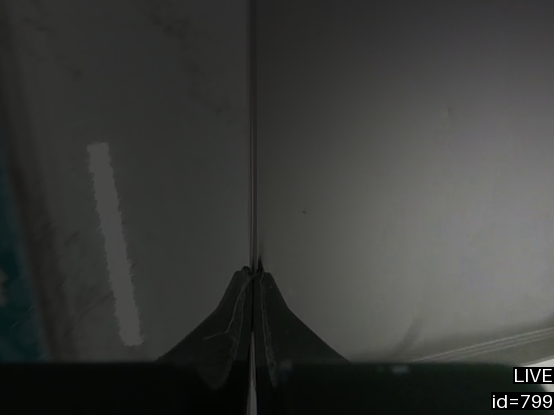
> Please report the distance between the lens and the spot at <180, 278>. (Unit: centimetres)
21.2
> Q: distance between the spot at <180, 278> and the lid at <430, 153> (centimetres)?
13.0
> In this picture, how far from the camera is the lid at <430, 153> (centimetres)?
19.7
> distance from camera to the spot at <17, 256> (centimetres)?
20.3
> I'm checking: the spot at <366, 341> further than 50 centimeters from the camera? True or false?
False
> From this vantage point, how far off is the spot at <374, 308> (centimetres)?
21.3
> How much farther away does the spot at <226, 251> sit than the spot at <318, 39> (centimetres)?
2.9
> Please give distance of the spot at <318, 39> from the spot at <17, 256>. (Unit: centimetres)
16.9
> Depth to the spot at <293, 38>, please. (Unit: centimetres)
18.0
